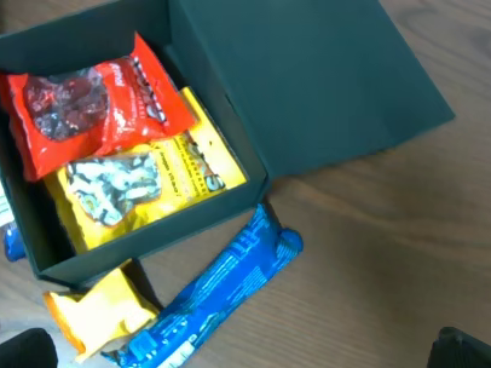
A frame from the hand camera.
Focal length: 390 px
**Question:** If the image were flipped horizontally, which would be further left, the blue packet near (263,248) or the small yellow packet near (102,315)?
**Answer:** the blue packet

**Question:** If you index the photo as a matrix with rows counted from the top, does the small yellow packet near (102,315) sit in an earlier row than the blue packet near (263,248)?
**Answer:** no

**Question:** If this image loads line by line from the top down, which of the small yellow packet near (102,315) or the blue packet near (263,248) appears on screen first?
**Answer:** the blue packet

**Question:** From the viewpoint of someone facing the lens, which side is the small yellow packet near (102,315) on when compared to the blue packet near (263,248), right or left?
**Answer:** right

